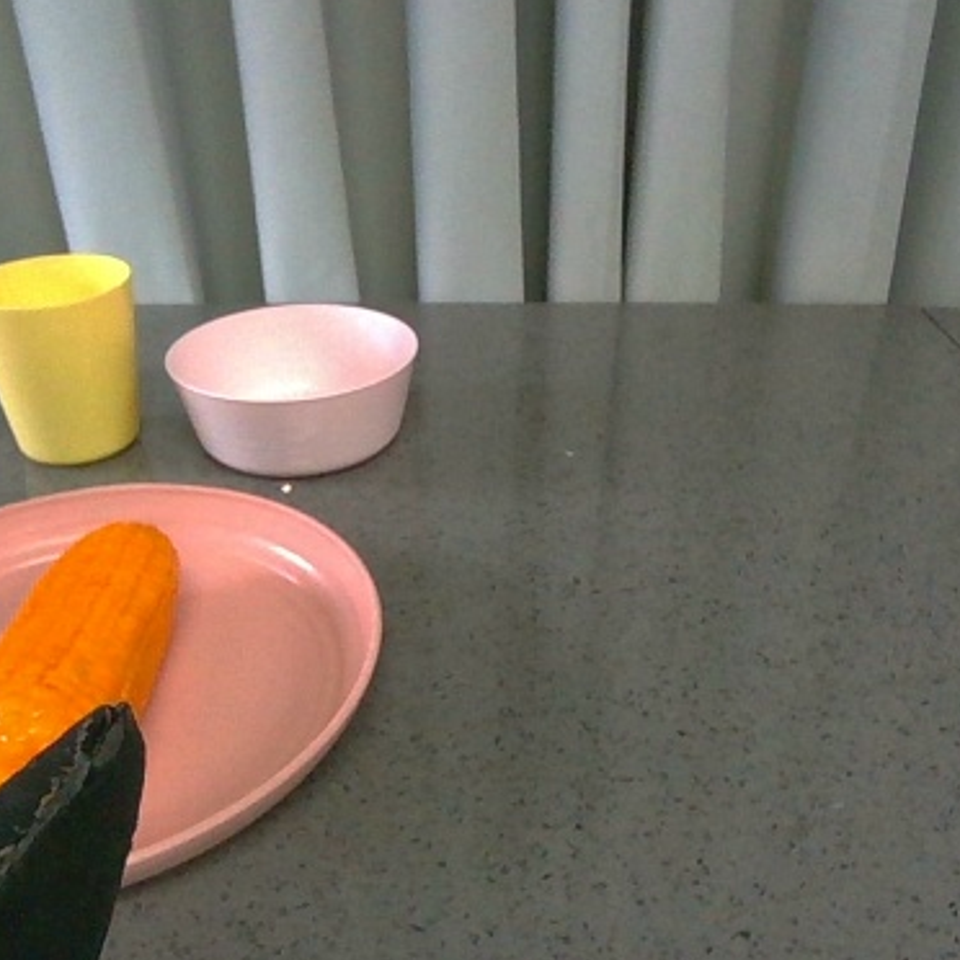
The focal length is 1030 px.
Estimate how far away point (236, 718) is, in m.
0.332
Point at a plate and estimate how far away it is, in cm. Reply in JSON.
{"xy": [261, 664], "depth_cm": 35.5}
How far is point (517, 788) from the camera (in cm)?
31.2
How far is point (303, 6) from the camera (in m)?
0.602
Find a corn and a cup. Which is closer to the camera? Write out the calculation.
Corn: pixel (68, 649), depth: about 29.6 cm
Cup: pixel (52, 357), depth: about 46.0 cm
Compare the depths: 29.6 < 46.0
Answer: corn
